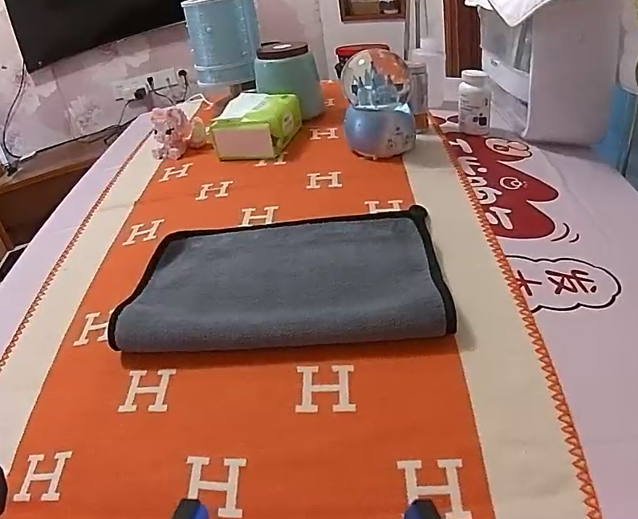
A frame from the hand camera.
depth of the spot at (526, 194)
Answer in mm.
I'd estimate 581 millimetres.
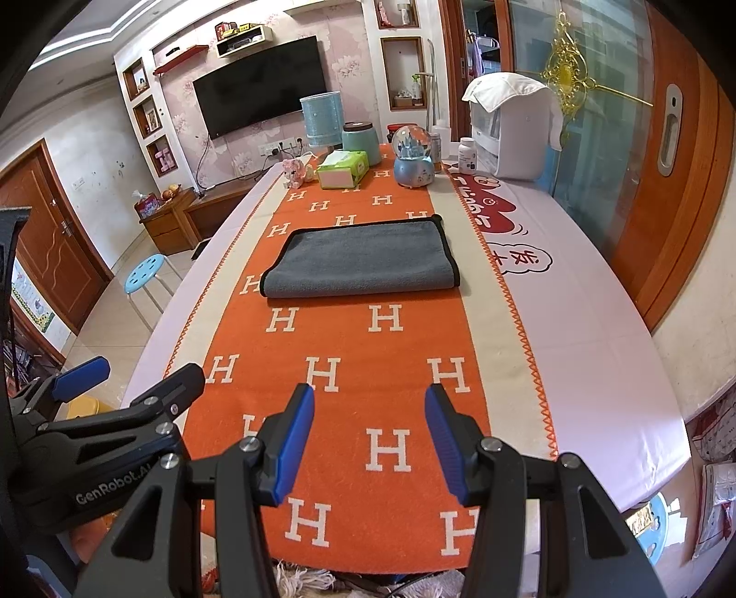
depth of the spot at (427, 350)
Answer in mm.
I'd estimate 331 millimetres.
